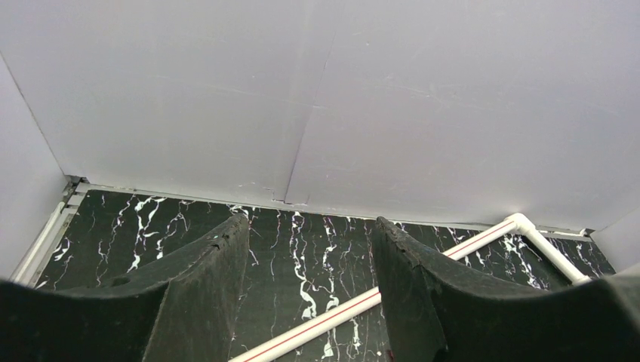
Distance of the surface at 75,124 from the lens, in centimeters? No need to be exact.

49 centimetres

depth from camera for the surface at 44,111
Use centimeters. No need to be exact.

48 centimetres

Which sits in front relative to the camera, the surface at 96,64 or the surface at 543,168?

the surface at 96,64

